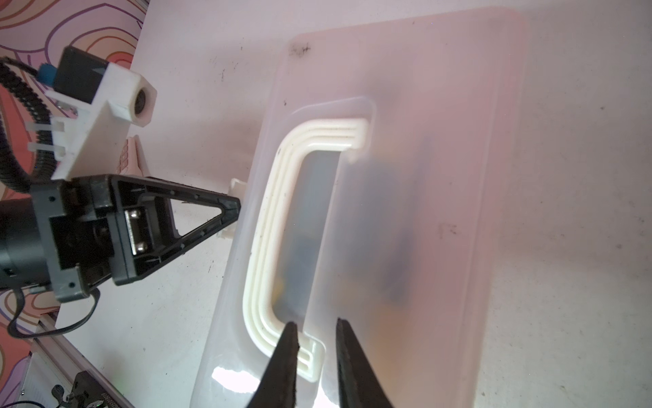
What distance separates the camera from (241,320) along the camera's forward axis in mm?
135

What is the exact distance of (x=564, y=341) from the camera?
169mm

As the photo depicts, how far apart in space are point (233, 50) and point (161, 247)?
350 mm

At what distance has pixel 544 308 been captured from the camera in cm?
17.6

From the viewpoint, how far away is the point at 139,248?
0.151 metres

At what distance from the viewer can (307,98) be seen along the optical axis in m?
0.142

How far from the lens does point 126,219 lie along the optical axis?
0.146 meters

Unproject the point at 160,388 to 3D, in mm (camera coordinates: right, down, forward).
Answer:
(-216, 245, 322)

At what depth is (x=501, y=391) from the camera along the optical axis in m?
0.178

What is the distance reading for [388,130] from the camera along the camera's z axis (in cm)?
12.4

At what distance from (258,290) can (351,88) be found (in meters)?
0.124

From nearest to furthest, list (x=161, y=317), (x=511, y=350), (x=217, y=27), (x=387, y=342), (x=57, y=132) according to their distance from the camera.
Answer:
1. (x=387, y=342)
2. (x=57, y=132)
3. (x=511, y=350)
4. (x=161, y=317)
5. (x=217, y=27)

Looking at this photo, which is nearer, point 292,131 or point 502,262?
point 292,131

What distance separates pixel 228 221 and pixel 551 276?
0.846 feet

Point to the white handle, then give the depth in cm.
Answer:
(269, 228), 13.8 cm

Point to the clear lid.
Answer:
[440,177]

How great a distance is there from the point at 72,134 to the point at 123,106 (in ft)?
0.131

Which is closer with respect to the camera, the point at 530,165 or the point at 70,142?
the point at 70,142

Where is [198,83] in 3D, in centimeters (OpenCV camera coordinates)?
(-20.4, -20.1, 40.7)
